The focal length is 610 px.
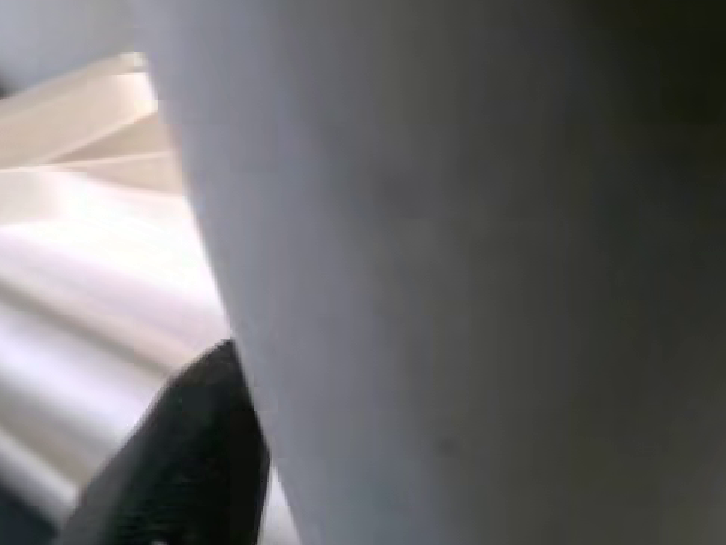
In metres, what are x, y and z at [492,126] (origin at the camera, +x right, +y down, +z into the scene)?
(0.009, -0.010, 0.041)

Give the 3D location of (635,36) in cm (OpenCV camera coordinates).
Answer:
(1.7, -1.5, 3.8)

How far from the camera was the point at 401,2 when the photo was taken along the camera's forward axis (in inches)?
1.54

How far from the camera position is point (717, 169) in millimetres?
41

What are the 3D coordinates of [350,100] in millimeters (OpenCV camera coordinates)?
(-1, -12, 42)

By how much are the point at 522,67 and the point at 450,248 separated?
0.044 feet

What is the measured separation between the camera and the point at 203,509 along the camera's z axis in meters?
0.062

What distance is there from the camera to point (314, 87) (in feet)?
0.140

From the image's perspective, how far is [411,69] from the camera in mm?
41

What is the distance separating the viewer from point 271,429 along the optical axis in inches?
2.32

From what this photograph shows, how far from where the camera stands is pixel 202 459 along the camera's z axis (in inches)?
2.56

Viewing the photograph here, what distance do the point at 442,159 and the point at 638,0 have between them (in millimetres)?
16

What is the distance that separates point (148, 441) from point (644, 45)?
6.0 centimetres

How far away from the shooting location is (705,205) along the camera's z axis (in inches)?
1.67

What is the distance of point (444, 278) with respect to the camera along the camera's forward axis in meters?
0.046
